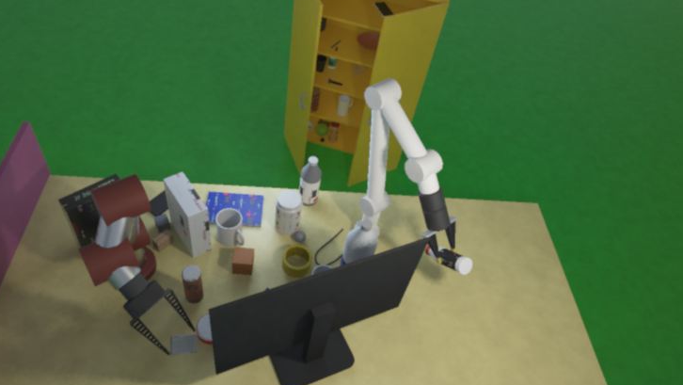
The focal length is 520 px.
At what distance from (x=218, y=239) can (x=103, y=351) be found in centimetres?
46.7

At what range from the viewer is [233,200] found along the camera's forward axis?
1762 mm

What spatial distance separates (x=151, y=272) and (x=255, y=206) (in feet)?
1.343

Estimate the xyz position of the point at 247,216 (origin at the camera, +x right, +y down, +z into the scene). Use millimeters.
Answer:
(-317, 79, 1726)

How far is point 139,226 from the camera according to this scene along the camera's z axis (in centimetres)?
140.2

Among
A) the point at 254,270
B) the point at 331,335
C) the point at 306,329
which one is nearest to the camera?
the point at 306,329

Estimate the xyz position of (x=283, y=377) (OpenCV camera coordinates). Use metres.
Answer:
(-0.157, 0.502, 1.388)

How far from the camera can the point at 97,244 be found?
1.171 meters

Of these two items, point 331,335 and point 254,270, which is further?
point 254,270

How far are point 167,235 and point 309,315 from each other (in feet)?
1.961

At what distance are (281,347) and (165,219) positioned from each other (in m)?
0.599

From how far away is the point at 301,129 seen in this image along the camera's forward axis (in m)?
2.960

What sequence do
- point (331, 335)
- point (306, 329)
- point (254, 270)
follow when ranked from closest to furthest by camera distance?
1. point (306, 329)
2. point (331, 335)
3. point (254, 270)

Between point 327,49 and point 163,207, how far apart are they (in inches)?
61.12

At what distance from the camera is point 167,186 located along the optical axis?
1.505m

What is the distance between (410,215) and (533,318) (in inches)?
20.19

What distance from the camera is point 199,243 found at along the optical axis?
1.567 metres

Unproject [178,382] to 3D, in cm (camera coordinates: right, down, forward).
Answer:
(-43.4, 50.5, 134.7)

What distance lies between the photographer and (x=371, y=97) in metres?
1.364

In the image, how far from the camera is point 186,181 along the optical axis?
5.011 ft

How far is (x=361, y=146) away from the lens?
2.931 meters
